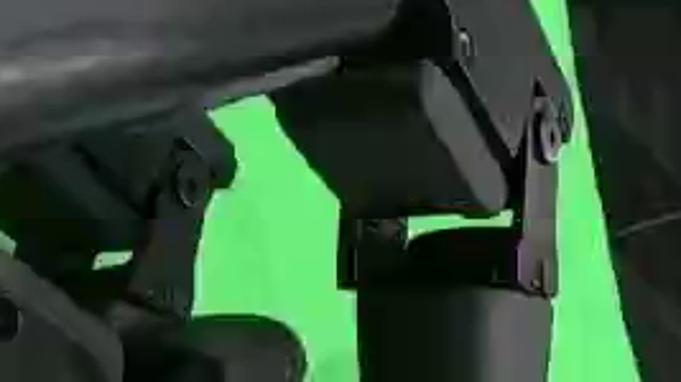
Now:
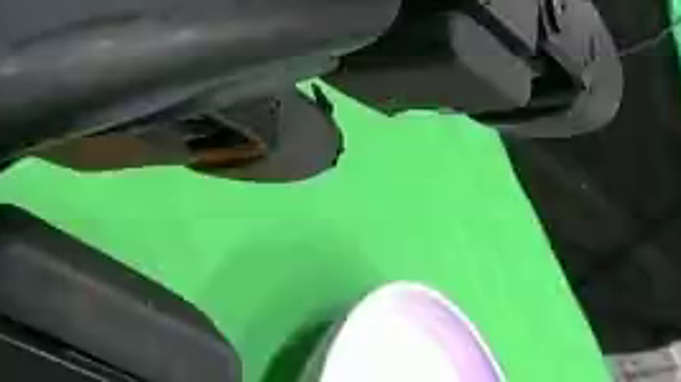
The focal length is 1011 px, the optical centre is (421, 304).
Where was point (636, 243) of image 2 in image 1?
out of view
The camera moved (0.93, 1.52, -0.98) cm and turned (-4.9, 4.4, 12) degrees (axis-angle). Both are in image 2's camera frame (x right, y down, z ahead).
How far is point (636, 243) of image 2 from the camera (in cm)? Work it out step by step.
Match in image 1: out of view, so can't triangulate
Depth by eye ~ 111.3 cm
